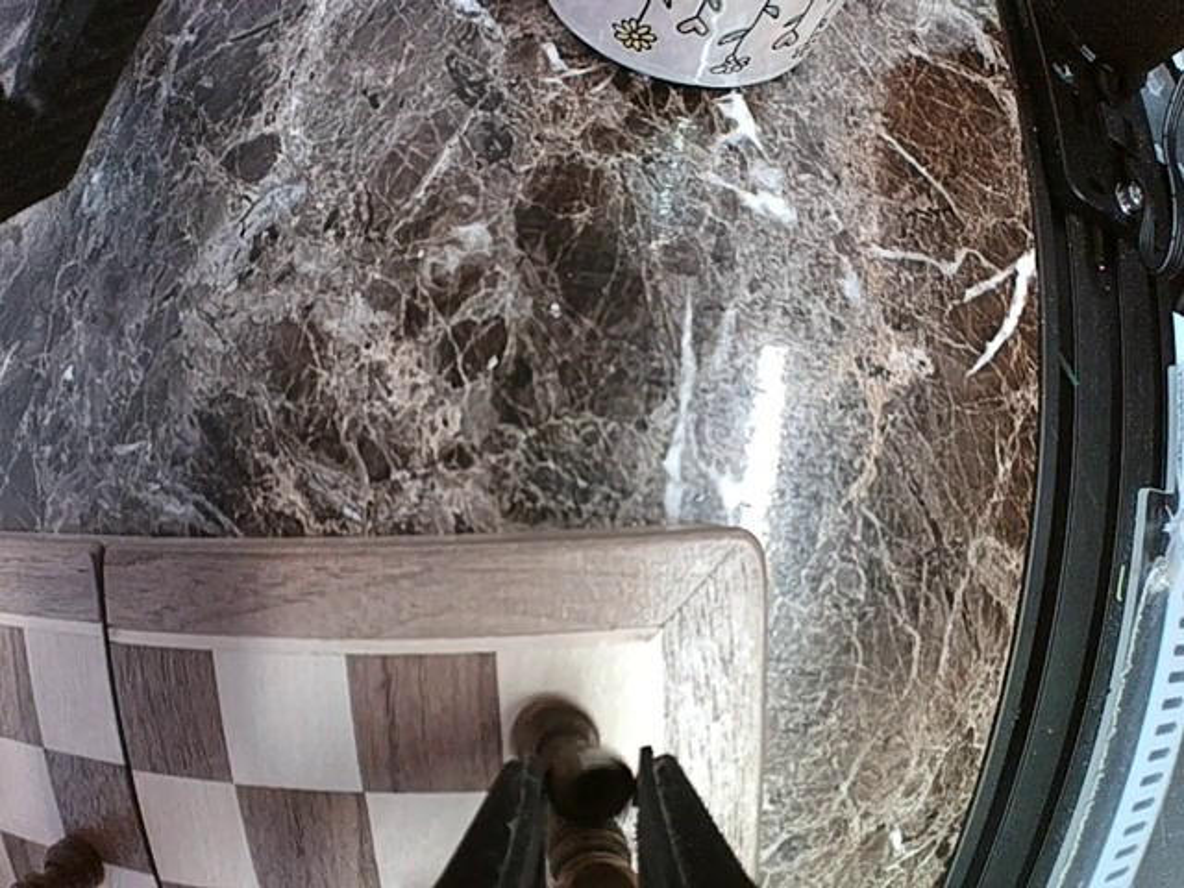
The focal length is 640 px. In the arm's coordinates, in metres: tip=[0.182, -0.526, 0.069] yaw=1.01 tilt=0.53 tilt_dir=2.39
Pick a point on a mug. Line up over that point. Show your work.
Mug: pixel (726, 45)
Going straight down, the gripper lands at: (578, 737)
Gap right in the image: about 0.039 m
Gap up in the image: about 0.156 m
Image right, in the arm's axes = (cos(yaw), sin(yaw)) = (cos(1.01), sin(1.01)) = (0.532, 0.847)
Image up, in the arm's axes = (-sin(yaw), cos(yaw)) = (-0.847, 0.532)
Move = gap right * image right + gap up * image up = 0.039 * (0.532, 0.847) + 0.156 * (-0.847, 0.532) = (-0.111, 0.116) m
Goal = tip + move = (0.182, -0.526) + (-0.111, 0.116) = (0.071, -0.410) m
Distance to move = sqrt((-0.111)^2 + 0.116^2) = 0.161 m
Lined up before the move (within 0.02 m)? 0.161 >= 0.02, so no
